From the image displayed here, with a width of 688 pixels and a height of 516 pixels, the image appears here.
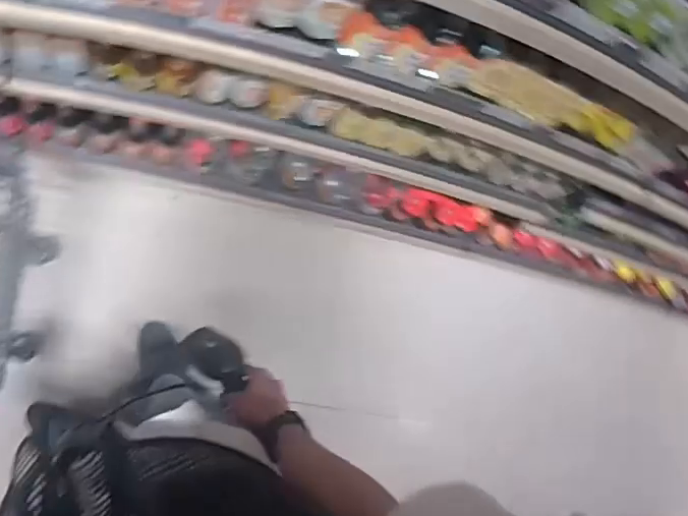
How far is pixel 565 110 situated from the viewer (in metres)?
0.977

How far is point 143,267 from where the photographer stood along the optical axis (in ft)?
4.908

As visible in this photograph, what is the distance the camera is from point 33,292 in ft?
4.577

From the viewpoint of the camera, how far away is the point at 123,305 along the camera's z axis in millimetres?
1493

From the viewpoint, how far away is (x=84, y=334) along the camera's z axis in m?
1.457

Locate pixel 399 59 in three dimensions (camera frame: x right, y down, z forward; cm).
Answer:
(9.5, -27.9, 88.4)

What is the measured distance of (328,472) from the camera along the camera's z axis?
582 mm

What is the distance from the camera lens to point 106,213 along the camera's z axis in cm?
140.3

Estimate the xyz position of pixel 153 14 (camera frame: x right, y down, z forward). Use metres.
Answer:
(-0.238, -0.330, 0.773)

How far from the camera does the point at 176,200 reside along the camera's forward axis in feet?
4.791

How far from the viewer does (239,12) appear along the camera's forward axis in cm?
78.2
